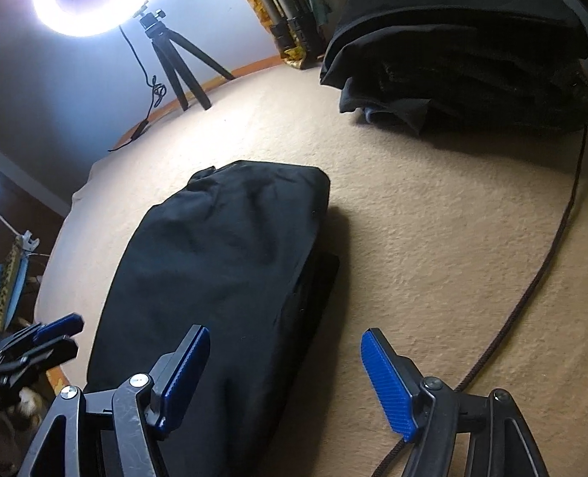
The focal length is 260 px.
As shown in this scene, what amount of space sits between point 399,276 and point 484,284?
0.051 meters

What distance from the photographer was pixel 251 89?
338 millimetres

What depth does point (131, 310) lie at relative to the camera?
166 millimetres

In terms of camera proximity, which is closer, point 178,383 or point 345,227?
point 178,383

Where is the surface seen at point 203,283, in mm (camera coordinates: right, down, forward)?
(-56, 27, 154)

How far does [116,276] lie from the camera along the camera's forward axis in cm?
19.4

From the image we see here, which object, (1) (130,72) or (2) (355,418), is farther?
(1) (130,72)

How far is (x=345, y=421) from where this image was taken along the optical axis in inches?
4.37

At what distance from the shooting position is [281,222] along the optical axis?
0.154 metres

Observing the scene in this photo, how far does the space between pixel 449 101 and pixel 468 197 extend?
0.070m

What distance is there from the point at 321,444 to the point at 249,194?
15.9 centimetres

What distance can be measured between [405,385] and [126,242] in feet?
1.055

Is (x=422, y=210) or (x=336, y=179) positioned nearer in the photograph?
(x=422, y=210)

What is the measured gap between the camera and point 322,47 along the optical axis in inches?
12.39

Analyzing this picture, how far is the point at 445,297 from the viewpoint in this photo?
0.400 ft

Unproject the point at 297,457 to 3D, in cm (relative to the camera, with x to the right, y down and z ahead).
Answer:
(0.4, 12.1, 10.8)

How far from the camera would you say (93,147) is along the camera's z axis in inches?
25.28
